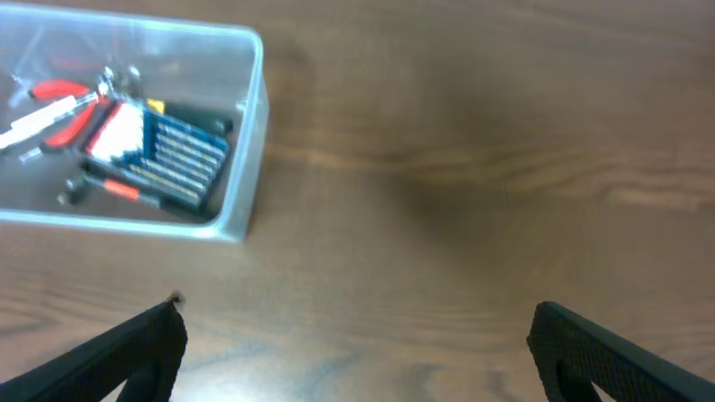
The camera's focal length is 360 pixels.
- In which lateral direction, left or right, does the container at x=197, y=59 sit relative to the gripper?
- Left.
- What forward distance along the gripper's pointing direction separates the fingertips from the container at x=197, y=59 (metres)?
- 0.299 m.
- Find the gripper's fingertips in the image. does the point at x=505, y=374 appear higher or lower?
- Lower.
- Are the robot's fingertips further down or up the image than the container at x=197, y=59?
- Down.
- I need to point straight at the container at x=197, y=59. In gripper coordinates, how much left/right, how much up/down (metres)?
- 0.153 m to the left; 0.050 m up.
